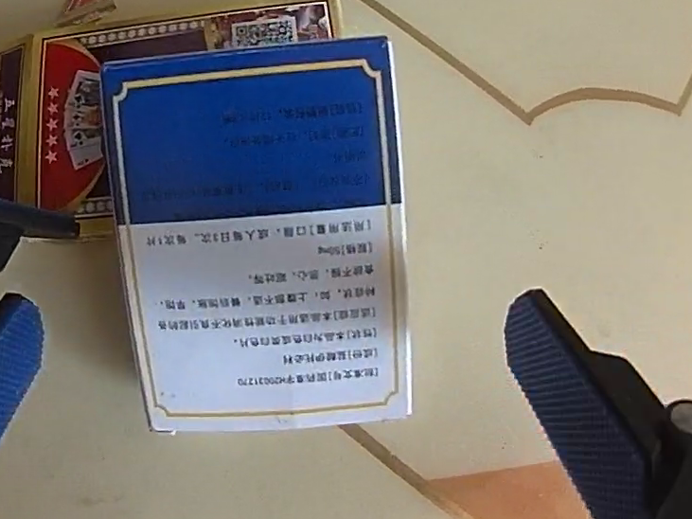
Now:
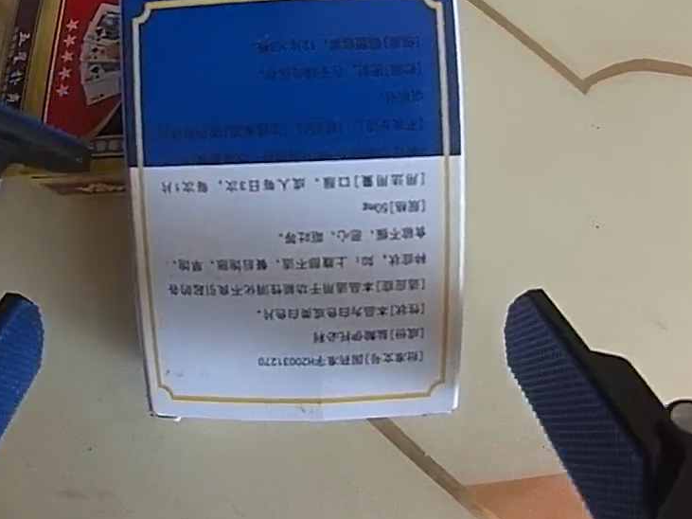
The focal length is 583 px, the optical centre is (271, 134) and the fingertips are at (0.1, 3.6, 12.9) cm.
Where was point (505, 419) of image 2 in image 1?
[454, 422]
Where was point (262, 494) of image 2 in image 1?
[249, 495]
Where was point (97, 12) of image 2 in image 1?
[74, 80]
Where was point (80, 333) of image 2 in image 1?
[82, 360]
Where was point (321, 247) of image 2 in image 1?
[285, 285]
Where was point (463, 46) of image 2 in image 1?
[401, 106]
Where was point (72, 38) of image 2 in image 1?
[54, 106]
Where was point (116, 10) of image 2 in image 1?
[94, 81]
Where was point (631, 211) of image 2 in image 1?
[574, 232]
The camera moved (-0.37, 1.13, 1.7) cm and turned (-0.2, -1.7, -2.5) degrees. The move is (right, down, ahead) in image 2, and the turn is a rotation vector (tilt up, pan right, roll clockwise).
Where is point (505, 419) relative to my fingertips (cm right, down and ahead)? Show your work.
Match in image 1: (454, 422)
Lens distortion: too large to triangulate
Estimated depth ≈ 11.5 cm
Right of the camera ≈ 5.4 cm
Down from the camera ≈ 6.6 cm
Offset = (right, down, depth) − fingertips = (5.4, 6.6, 11.5) − (0.1, 3.6, 12.9) = (5.3, 3.0, -1.4) cm
Between the fingers? no
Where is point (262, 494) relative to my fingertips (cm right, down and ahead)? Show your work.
Match in image 1: (249, 495)
Lens distortion: too large to triangulate
Estimated depth ≈ 11.5 cm
Right of the camera ≈ -0.2 cm
Down from the camera ≈ 8.3 cm
Offset = (right, down, depth) − fingertips = (-0.2, 8.3, 11.5) − (0.1, 3.6, 12.9) = (-0.3, 4.7, -1.4) cm
Between the fingers? no
